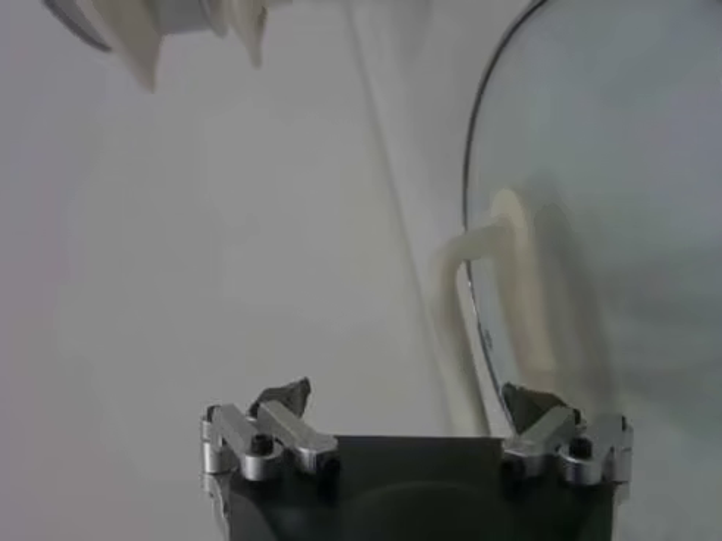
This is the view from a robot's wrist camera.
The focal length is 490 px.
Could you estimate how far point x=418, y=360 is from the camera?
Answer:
Point x=418, y=360 sits about 0.573m away.
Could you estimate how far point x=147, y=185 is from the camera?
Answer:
Point x=147, y=185 sits about 0.563m away.
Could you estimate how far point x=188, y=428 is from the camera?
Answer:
Point x=188, y=428 sits about 0.538m away.
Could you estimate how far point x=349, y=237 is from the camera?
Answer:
Point x=349, y=237 sits about 0.581m away.
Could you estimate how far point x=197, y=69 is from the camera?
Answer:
Point x=197, y=69 sits about 0.582m away.
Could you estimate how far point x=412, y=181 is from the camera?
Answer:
Point x=412, y=181 sits about 0.488m away.
